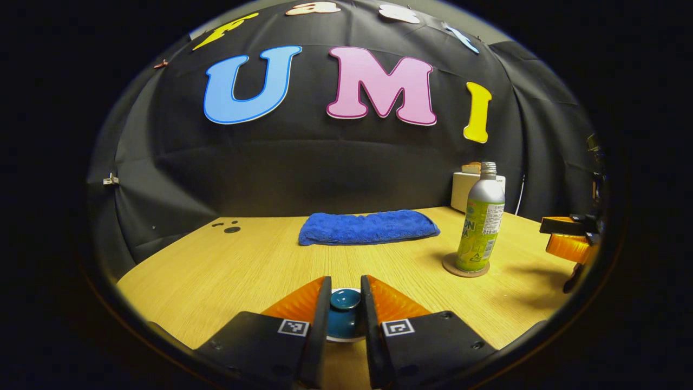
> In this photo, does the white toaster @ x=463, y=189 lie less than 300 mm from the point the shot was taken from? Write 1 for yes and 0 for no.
0
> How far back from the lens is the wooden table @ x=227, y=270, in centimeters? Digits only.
23
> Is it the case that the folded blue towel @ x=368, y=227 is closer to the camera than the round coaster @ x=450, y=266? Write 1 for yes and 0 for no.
0
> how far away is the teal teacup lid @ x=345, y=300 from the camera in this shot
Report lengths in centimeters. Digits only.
11
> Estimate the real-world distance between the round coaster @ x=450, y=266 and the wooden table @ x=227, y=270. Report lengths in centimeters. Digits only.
40
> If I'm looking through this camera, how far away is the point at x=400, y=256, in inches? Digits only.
12
